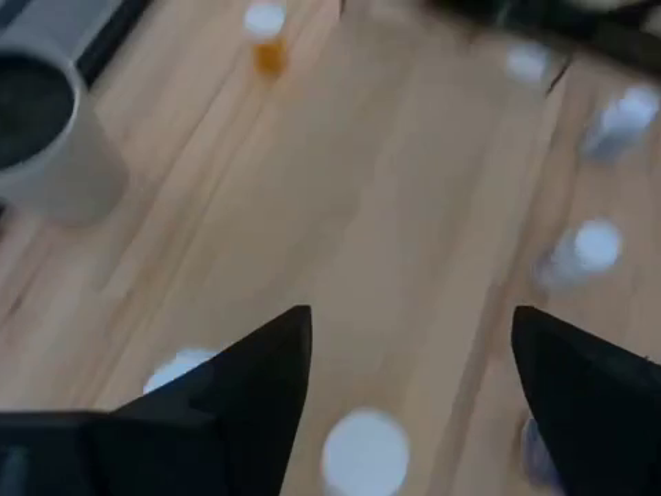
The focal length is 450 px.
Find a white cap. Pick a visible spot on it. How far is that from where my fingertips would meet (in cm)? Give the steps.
Where the fingertips would meet: at (418, 330), depth ≈ 11.0 cm
White cap: at (366, 441), depth ≈ 23.4 cm
Forward = object depth - fingertip depth = 23.4 - 11.0 = 12.4 cm
Right of the fingertips ≈ -1.6 cm
Down from the fingertips ≈ 8.1 cm
Straight-line distance = √(forward² + right² + down²) = √(12.4² + (-1.6)² + 8.1²) = 14.9 cm
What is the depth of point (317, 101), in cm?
36.2
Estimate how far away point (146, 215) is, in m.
0.471
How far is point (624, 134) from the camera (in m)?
0.510
